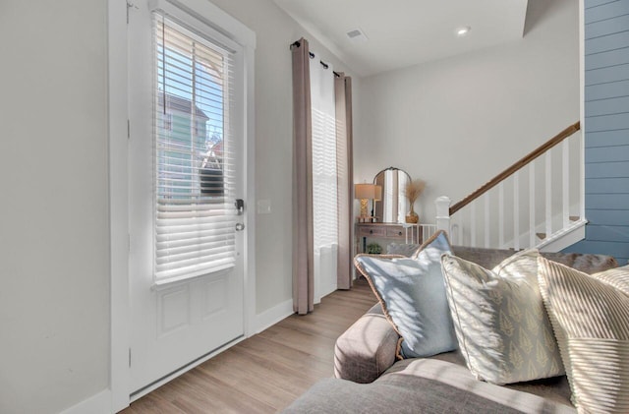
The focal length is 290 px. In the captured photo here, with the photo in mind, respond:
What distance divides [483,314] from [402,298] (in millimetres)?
284

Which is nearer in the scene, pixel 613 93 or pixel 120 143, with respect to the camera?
pixel 120 143

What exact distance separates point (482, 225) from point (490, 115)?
4.59 ft

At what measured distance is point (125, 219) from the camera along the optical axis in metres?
1.61

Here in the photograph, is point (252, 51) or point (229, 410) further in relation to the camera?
point (252, 51)

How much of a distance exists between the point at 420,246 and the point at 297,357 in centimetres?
125

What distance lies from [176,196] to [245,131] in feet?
2.62

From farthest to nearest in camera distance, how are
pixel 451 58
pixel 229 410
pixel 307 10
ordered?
pixel 451 58 → pixel 307 10 → pixel 229 410

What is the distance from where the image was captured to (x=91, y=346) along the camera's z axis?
4.85ft

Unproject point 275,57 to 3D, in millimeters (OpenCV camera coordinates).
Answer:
(-363, -1399, 2748)

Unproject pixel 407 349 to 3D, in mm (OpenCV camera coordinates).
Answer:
(375, 576, 1187)

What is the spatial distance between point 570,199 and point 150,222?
13.4ft

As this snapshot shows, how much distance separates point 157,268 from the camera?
179 cm

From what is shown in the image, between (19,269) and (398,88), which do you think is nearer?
(19,269)

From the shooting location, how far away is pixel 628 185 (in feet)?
6.89

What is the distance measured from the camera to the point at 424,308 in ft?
3.82

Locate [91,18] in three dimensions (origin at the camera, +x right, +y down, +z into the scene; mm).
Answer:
(-1127, -955, 1485)

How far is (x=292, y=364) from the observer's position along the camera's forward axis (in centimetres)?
202

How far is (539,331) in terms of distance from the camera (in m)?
1.01

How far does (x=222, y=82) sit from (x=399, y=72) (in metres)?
2.99

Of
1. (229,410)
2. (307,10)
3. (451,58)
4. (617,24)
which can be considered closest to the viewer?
(229,410)

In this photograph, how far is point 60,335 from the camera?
54.1 inches

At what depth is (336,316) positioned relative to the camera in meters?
2.89
